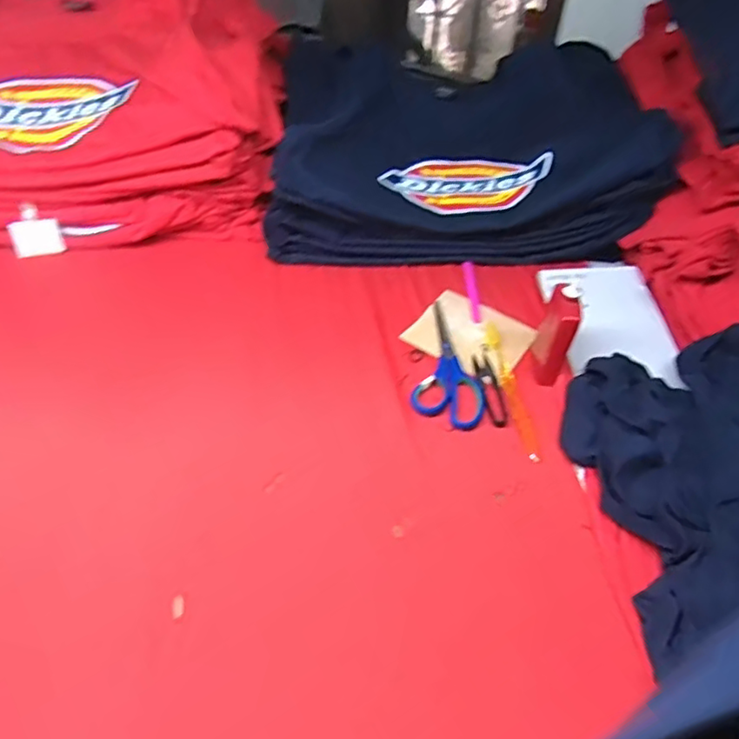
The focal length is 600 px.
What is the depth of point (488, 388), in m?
0.64
